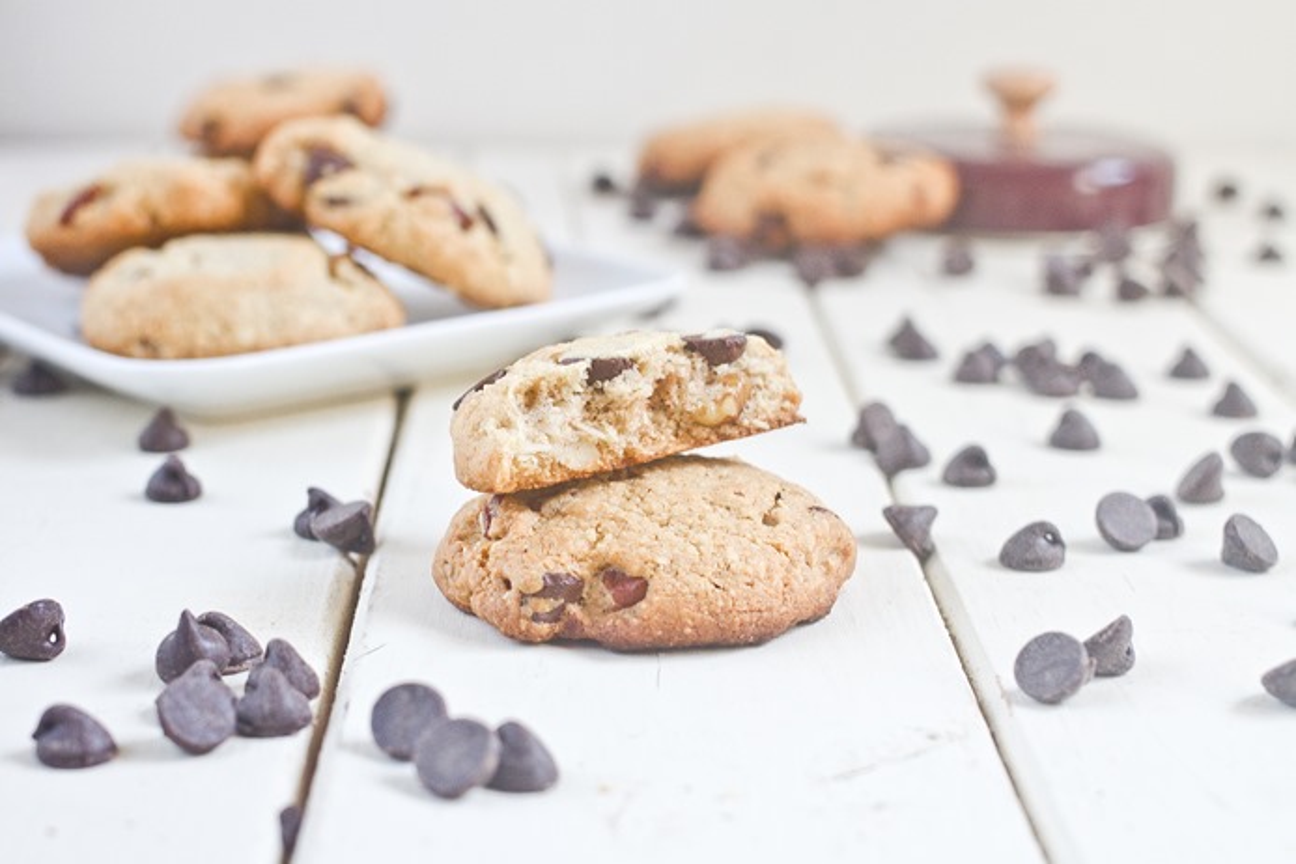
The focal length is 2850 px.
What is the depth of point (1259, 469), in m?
0.458
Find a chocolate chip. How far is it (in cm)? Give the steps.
Pixel: (197, 710)
Edges: (193, 754), (200, 661)
Size in the image = √((200 − 193)² + (754 − 661)²) = 93 px
Physical size ≈ 1.1 cm
Depth = focal length × physical size / size in the image = 2850 × 1.1 / 93 = 33.7 cm
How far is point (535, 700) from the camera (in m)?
0.363
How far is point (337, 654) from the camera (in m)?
0.381
